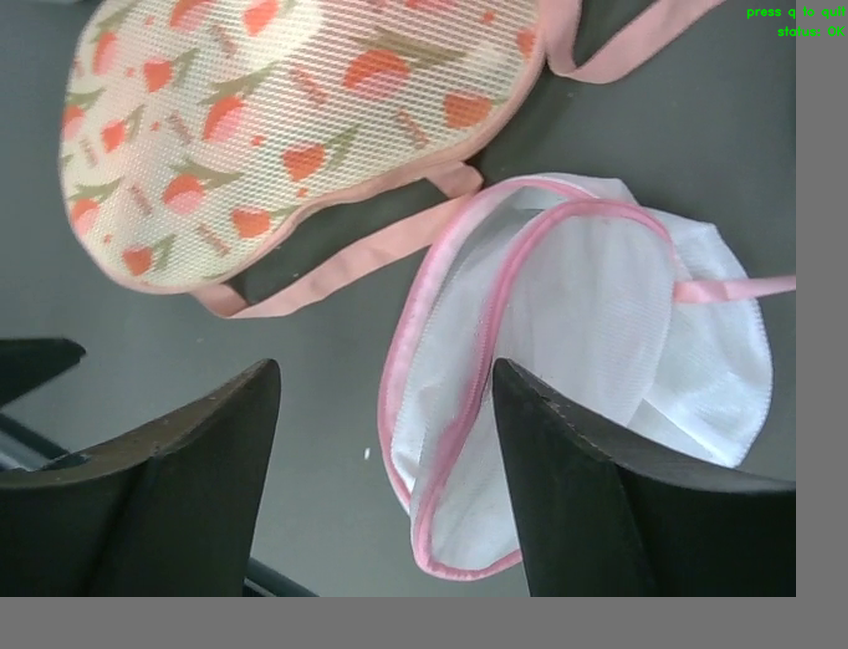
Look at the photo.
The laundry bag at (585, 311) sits 9.3 cm from the gripper's fingertips.
